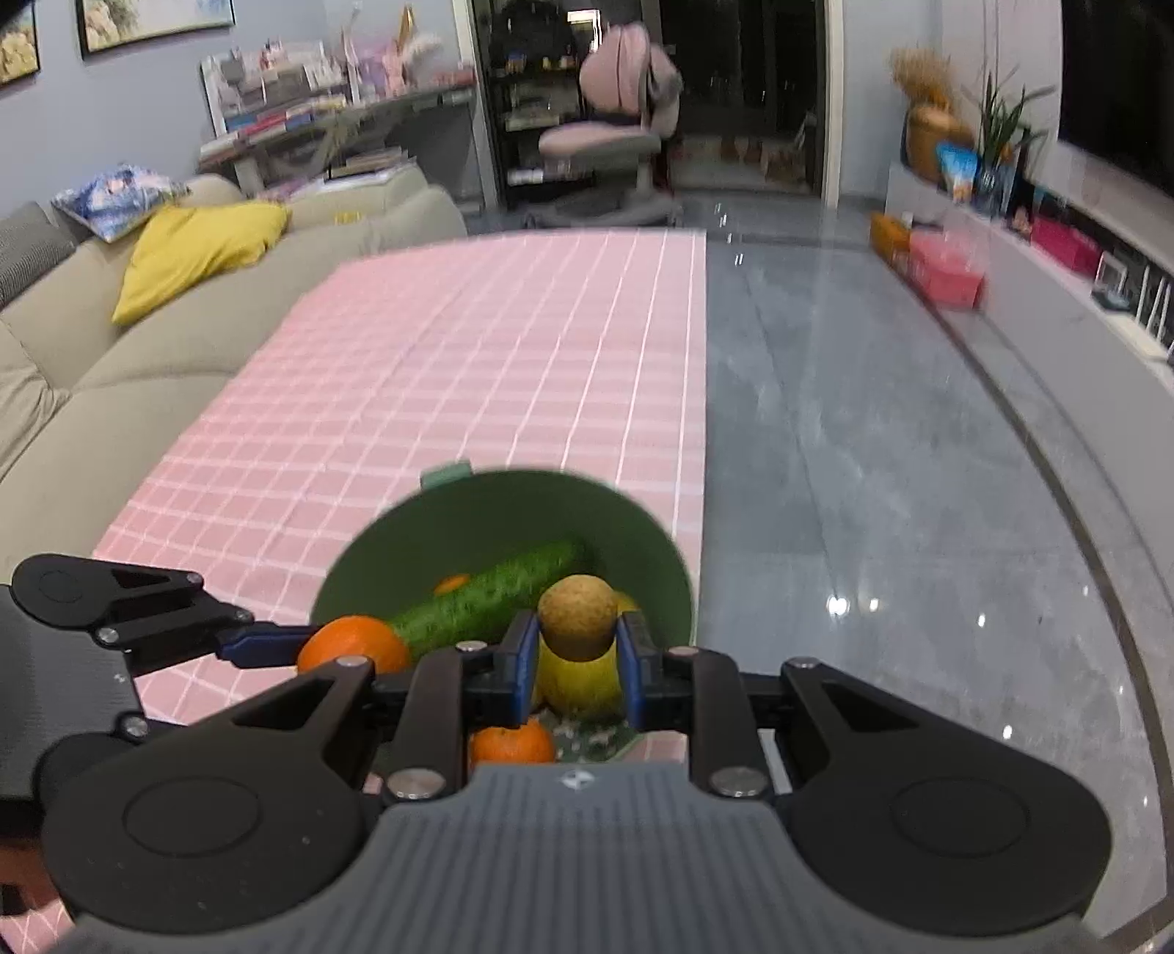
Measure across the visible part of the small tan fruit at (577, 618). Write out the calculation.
True size ≈ 2.3 cm
Edge pixels: (577, 574), (577, 661)
Apparent size = 661 − 574 = 87 px
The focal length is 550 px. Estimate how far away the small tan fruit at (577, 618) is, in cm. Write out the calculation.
Distance = focal length × true size / apparent size = 550 × 2.3 / 87 = 14.5 cm
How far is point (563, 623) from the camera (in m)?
0.141
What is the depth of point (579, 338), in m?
0.599
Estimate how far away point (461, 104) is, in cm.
214.9
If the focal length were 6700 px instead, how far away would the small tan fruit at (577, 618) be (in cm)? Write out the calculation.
Distance = focal length × true size / apparent size = 6700 × 2.3 / 87 = 177.1 cm
